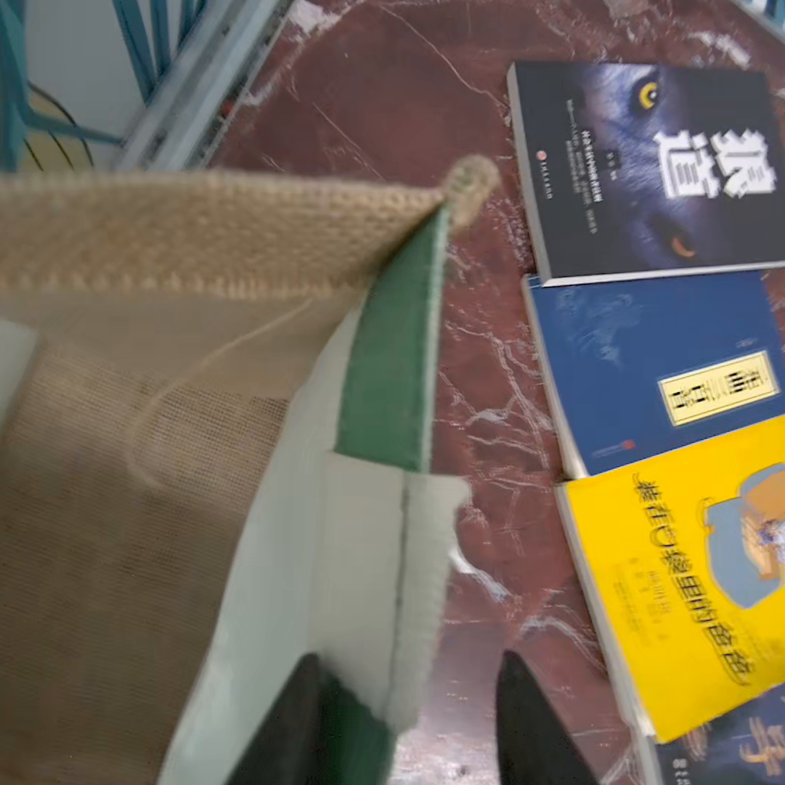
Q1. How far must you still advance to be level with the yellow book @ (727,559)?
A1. 17.9 cm

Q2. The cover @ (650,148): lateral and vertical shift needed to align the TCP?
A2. right by 16.8 cm, up by 7.9 cm

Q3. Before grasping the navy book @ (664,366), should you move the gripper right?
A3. yes

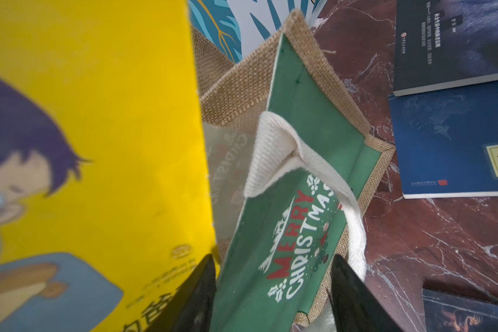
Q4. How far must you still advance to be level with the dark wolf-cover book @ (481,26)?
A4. 19.7 cm

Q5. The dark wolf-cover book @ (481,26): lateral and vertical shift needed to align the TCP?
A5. right by 23.1 cm, up by 10.1 cm

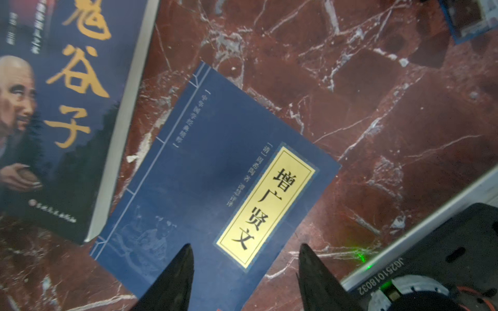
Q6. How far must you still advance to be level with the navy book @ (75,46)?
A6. 8.7 cm

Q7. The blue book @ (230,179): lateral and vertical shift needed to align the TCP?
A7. left by 1.2 cm, up by 0.7 cm

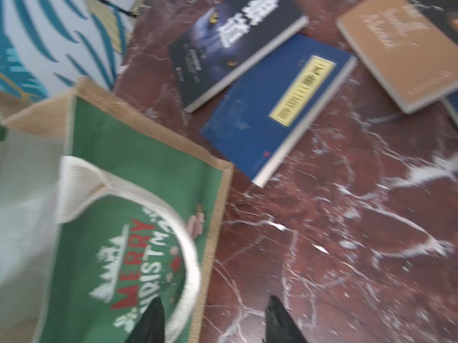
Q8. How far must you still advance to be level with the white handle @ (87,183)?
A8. 8.0 cm

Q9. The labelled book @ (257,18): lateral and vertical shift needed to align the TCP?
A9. right by 6.4 cm, up by 10.3 cm

